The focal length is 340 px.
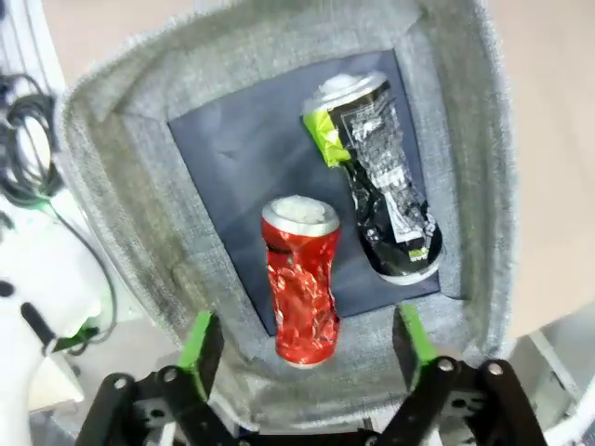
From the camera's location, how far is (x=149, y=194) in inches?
8.60

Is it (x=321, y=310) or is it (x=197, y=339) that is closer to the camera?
(x=197, y=339)

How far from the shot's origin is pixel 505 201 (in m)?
0.164

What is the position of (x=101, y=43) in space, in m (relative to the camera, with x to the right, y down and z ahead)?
(-0.142, -0.135, 0.187)

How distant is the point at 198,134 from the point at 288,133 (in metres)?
0.062

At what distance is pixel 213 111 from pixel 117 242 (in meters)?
0.105

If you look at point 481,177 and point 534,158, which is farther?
point 534,158

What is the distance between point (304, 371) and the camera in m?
0.287

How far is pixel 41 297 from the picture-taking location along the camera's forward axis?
30.0 cm

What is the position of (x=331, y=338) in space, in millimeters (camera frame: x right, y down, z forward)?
(24, 79, 237)

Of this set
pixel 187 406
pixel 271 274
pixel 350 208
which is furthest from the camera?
pixel 350 208

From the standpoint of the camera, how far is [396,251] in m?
0.205

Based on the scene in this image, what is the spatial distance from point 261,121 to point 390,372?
0.222 m

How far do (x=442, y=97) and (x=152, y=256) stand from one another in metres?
0.217

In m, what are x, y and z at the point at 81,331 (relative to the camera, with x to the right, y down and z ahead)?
(-0.347, 0.162, 0.445)

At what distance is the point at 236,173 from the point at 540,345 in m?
1.454

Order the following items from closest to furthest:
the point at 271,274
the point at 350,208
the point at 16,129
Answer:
the point at 271,274 < the point at 350,208 < the point at 16,129

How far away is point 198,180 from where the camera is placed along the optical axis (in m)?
0.234

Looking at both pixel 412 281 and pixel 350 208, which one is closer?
pixel 412 281

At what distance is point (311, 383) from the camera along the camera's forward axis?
27.5 cm

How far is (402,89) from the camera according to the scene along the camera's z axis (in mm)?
205

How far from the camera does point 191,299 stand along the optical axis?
23.4 cm
